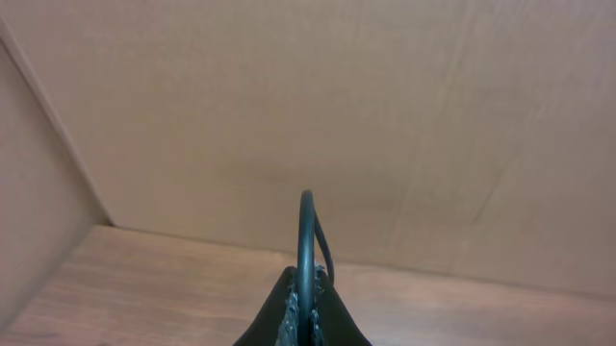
(1) Does the gap between the lens and the point at [134, 218] exceed 40 in? Return a boolean.
Solution: False
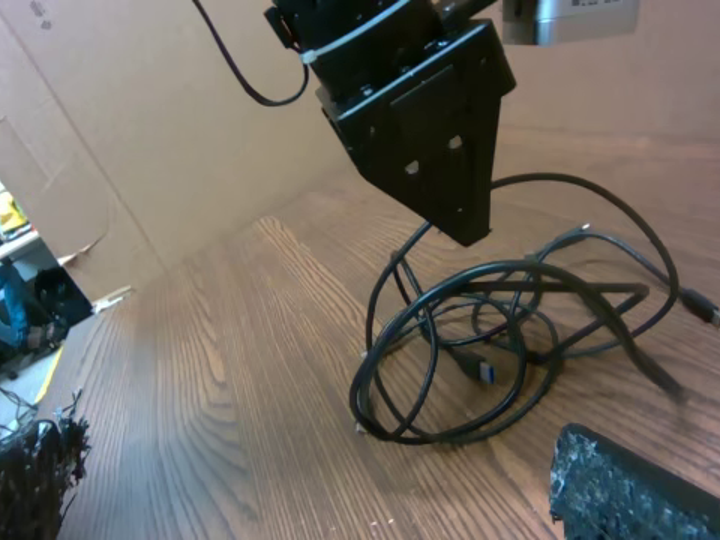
(2) Does the gap between the lens and the point at [347, 119] exceed 10 in? Return a boolean.
Solution: False
